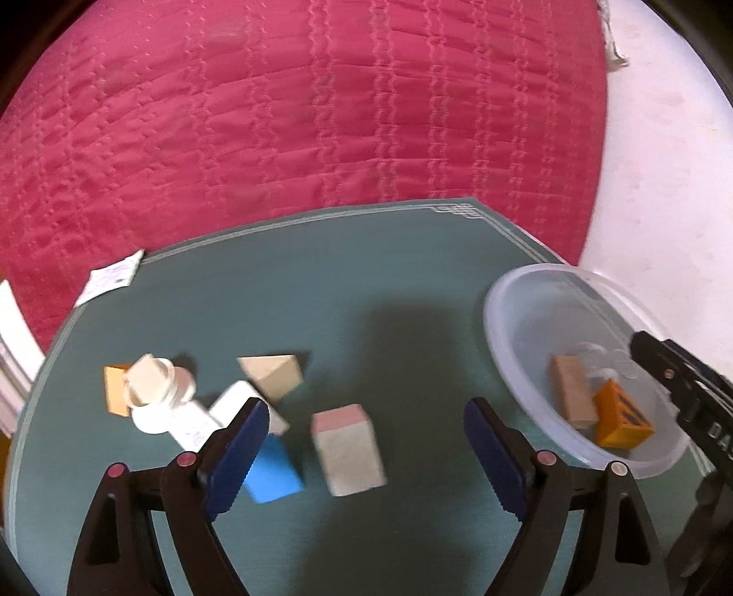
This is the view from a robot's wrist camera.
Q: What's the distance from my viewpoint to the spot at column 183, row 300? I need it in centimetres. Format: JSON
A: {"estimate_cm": 28}
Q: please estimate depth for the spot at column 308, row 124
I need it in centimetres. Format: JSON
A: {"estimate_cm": 36}
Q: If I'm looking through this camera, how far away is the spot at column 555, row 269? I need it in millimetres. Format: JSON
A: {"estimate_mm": 244}
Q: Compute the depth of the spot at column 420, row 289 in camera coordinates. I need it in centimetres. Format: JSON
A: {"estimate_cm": 28}
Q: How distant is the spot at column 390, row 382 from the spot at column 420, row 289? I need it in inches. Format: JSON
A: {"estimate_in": 5}
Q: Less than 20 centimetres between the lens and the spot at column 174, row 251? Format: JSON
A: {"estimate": false}
